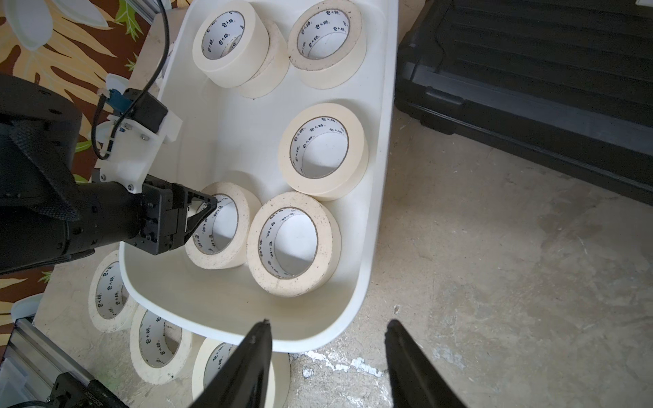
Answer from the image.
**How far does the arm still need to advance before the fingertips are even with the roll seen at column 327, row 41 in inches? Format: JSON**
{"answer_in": 14.8}

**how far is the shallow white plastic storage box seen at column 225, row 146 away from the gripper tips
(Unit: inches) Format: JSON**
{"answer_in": 14.6}

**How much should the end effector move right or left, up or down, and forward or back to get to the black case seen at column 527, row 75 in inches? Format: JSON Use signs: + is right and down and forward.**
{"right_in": 6.8, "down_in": -3.6, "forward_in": 6.3}

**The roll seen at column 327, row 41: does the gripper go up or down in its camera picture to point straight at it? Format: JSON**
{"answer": "up"}

